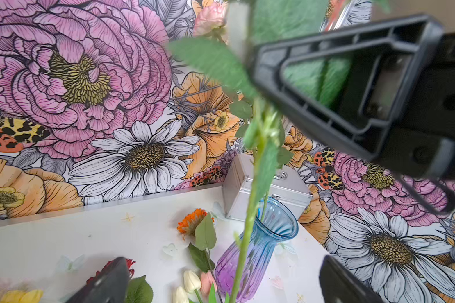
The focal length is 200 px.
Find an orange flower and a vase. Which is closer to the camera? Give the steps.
Orange flower: at (192, 219), depth ≈ 50.8 cm
Vase: at (270, 233), depth ≈ 34.6 cm
Comparison: 34.6 < 50.8
Answer: vase
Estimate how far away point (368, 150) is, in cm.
10.9
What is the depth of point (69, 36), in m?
0.322
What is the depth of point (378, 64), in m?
0.102
